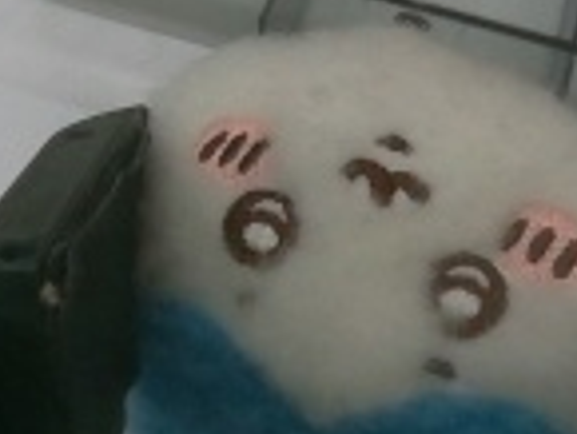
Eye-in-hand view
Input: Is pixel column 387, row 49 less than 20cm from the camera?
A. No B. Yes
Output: B. Yes
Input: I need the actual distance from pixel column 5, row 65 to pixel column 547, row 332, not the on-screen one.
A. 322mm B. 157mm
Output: B. 157mm
